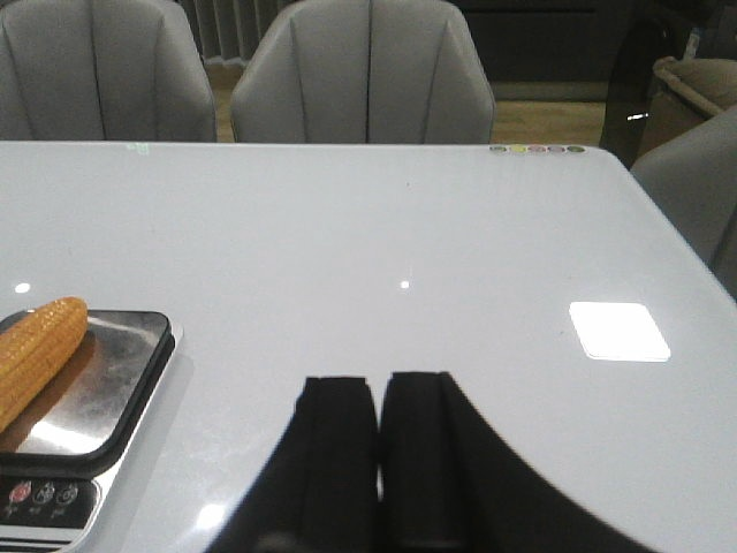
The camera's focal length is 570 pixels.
farther target (the point at x=735, y=456, the point at x=470, y=73) = the point at x=470, y=73
the point at x=312, y=325 depth value = 50.5 centimeters
distant one of the point at x=233, y=180, the point at x=372, y=50 = the point at x=372, y=50
range the point at x=372, y=50 to the point at x=735, y=456 = 90.5 centimeters
